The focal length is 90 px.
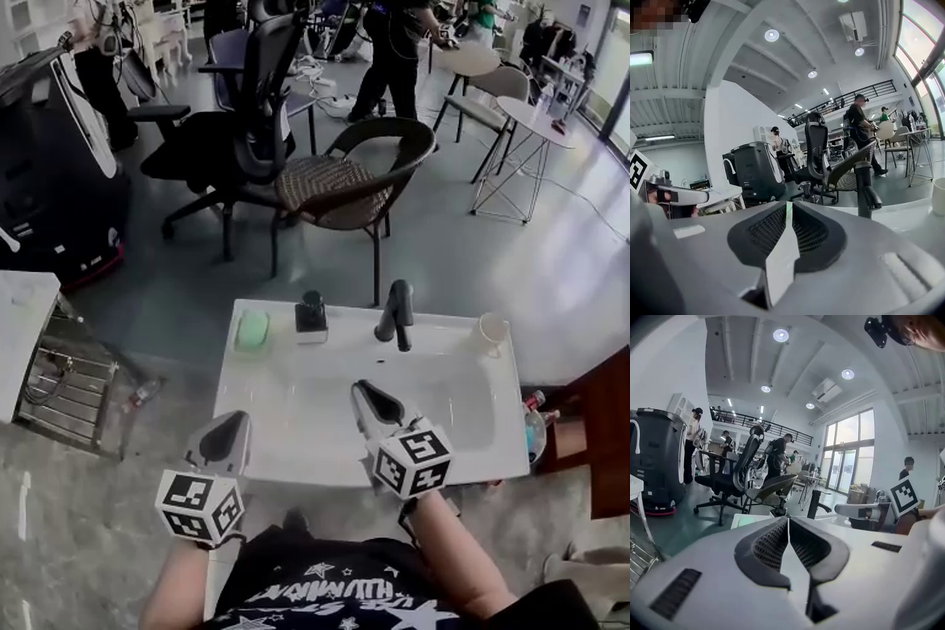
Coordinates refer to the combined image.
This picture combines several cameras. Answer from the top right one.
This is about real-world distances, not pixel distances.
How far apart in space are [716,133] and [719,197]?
3.641ft

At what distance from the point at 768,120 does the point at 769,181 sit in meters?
2.673

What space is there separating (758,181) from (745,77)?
19.127 feet

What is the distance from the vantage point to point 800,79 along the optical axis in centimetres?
501.1

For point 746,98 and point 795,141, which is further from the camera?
point 795,141

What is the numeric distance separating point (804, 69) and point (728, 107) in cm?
516.2

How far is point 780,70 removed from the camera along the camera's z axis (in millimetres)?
4323

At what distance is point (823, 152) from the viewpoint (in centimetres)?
102.9

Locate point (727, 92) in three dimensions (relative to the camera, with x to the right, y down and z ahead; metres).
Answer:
(-1.853, -1.997, 2.222)

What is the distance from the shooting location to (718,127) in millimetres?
1324

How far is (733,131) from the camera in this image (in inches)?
89.46

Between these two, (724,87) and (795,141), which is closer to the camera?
(724,87)

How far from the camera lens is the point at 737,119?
2.409 metres

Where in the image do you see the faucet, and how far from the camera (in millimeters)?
(864,190), 182 millimeters

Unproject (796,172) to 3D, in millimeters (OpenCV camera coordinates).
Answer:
(119, 189, 1154)

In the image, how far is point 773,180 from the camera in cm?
150.5

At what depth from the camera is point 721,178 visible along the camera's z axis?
1.254 metres

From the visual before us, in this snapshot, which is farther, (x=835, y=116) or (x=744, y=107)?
(x=835, y=116)
